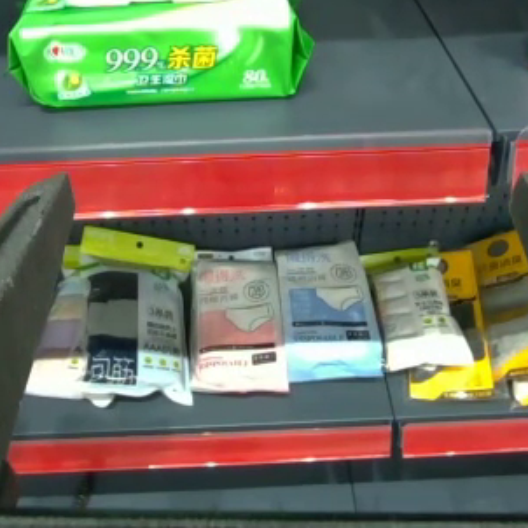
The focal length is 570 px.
Determine whether the white pack at <236, 303> is narrower than 20 centimetres.
(A) No
(B) Yes
B
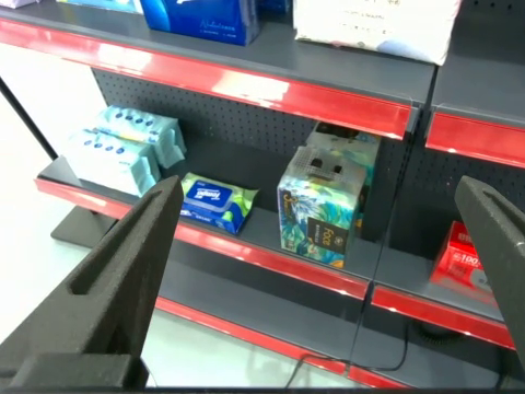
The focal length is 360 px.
Determine whether the teal box at <323, 180> is narrower than 10 centimetres.
(A) Yes
(B) No
B
